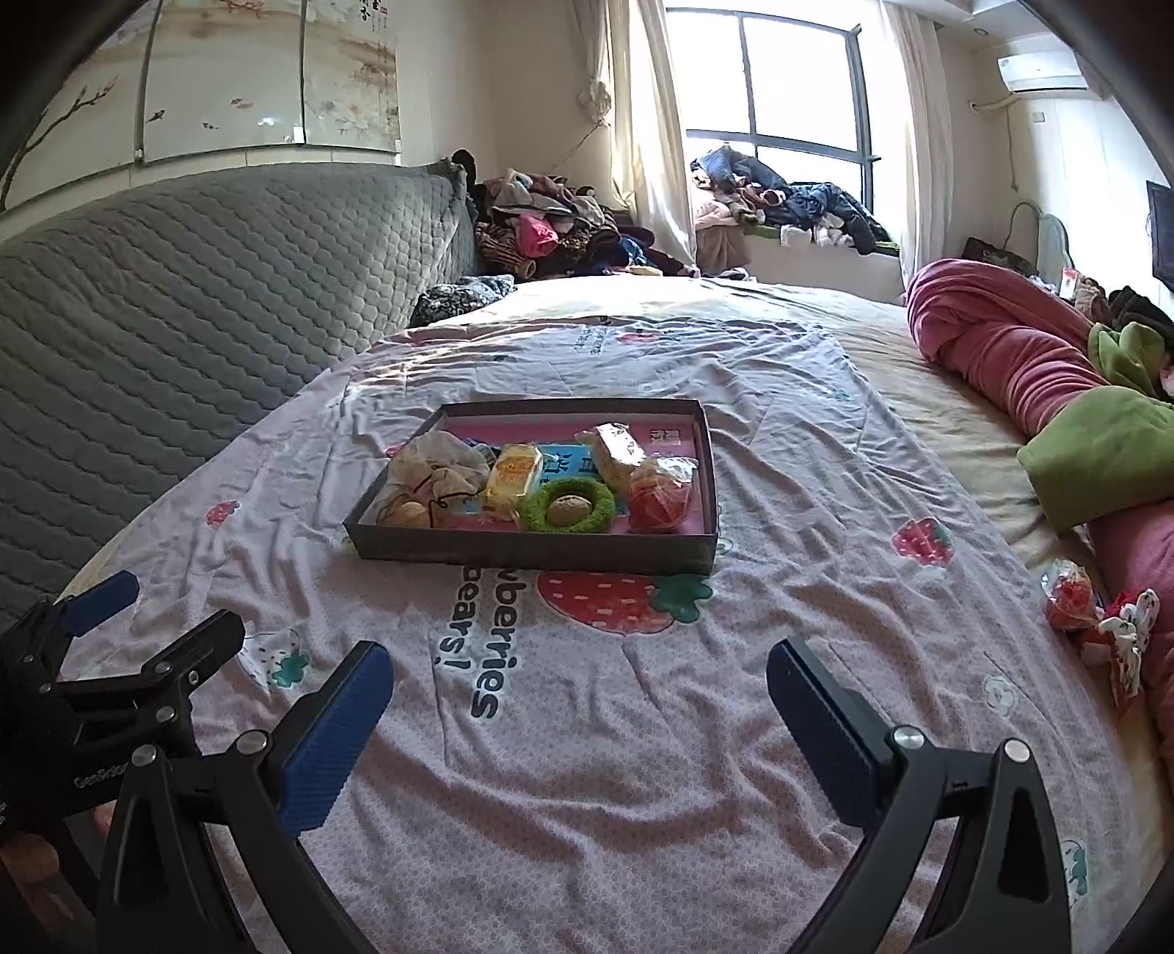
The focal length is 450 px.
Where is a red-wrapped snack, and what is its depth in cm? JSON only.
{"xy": [658, 485], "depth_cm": 31.3}
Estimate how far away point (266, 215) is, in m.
0.636
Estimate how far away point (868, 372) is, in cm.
61.7
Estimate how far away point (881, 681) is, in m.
0.210
